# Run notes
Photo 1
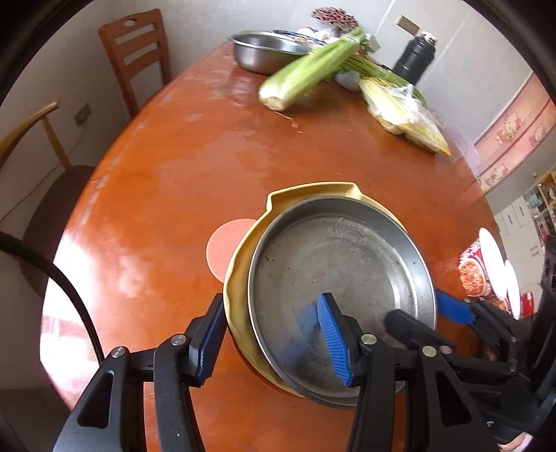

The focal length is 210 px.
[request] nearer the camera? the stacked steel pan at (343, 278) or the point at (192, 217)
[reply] the stacked steel pan at (343, 278)
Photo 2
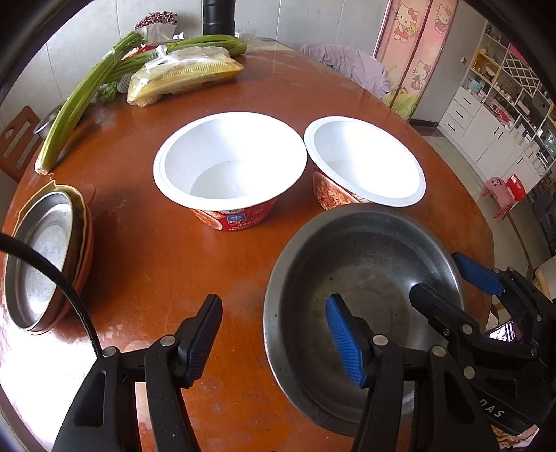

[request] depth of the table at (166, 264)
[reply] 0.148 m
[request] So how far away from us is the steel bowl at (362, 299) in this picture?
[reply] 0.146 m
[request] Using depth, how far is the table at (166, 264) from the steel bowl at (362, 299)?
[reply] 0.150 m
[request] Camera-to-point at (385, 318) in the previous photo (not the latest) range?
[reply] 0.122 m
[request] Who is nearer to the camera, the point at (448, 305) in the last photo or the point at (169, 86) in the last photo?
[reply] the point at (448, 305) in the last photo
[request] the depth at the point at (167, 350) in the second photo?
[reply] 0.067 m
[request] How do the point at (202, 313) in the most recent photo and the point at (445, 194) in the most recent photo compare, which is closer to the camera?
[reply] the point at (202, 313) in the most recent photo
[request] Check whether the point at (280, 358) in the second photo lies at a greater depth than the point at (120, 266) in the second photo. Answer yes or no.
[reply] no
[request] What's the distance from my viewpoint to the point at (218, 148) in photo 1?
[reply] 0.198 m
